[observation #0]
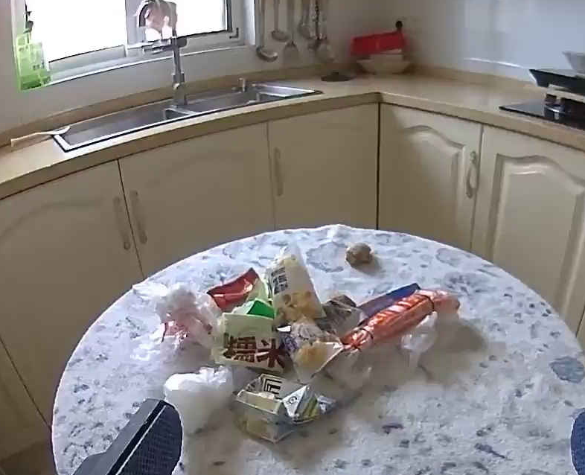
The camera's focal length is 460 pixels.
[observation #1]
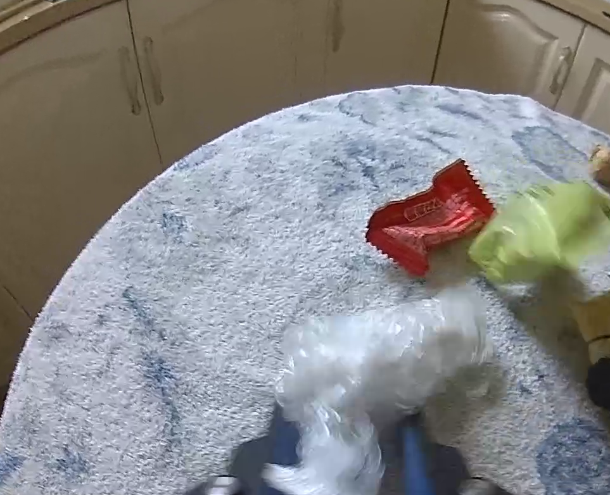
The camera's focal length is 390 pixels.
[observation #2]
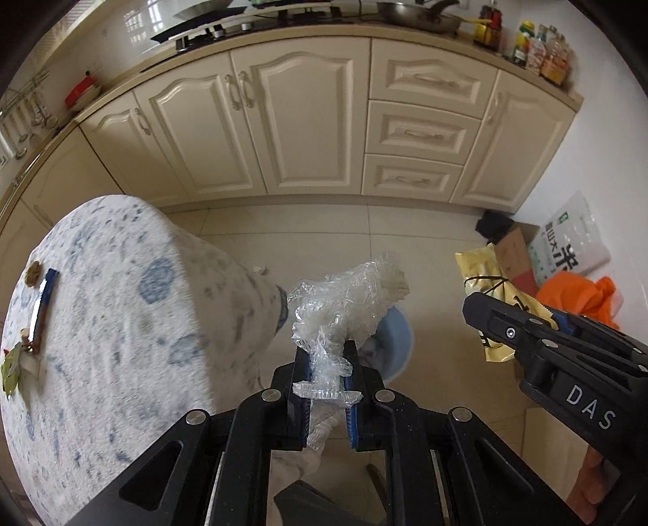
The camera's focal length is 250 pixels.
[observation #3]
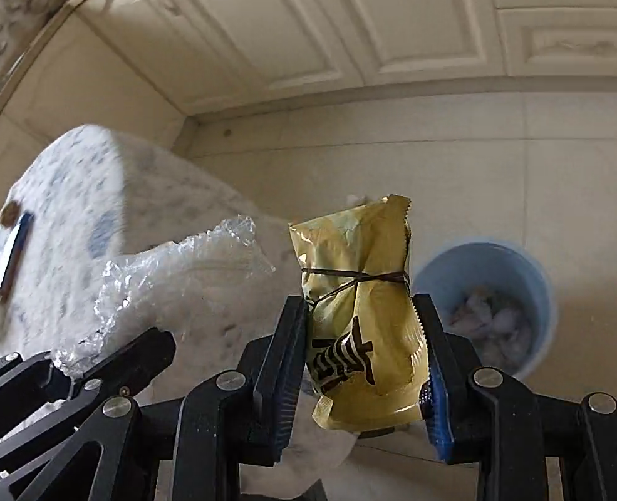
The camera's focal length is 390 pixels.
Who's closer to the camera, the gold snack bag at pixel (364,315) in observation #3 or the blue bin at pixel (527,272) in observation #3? In the depth comparison of the gold snack bag at pixel (364,315) in observation #3 and the blue bin at pixel (527,272) in observation #3, the closer one is the gold snack bag.
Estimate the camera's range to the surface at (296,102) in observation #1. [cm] Seen from the camera, the surface at (296,102) in observation #1 lies at a depth of 89.4 cm.
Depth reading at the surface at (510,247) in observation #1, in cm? The distance between the camera and the surface at (510,247) in observation #1 comes out to 14.5 cm.
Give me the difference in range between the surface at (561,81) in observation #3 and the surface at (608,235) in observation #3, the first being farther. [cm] Seen from the camera, the surface at (561,81) in observation #3 lies further off than the surface at (608,235) in observation #3 by about 12.0 cm.
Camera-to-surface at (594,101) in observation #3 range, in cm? The picture puts the surface at (594,101) in observation #3 at a depth of 74.9 cm.
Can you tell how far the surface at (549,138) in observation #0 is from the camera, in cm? Looking through the camera, the surface at (549,138) in observation #0 is about 102.7 cm away.
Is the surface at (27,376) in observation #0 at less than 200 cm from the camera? Yes.
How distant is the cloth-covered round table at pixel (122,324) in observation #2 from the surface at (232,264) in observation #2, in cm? The surface at (232,264) in observation #2 and the cloth-covered round table at pixel (122,324) in observation #2 sit about 13.6 cm from each other.
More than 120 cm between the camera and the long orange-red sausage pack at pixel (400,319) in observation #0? No.
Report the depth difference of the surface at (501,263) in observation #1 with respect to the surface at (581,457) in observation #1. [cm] Along the optical axis, the surface at (501,263) in observation #1 is offset behind the surface at (581,457) in observation #1 by 4.2 cm.
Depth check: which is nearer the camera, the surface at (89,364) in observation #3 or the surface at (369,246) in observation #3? Between the surface at (89,364) in observation #3 and the surface at (369,246) in observation #3, the one that comes first in depth is the surface at (369,246) in observation #3.
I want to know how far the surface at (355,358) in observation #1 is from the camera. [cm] Relative to the camera, the surface at (355,358) in observation #1 sits at a depth of 10.3 cm.
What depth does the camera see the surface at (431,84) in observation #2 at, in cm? The distance from the camera to the surface at (431,84) in observation #2 is 52.5 cm.
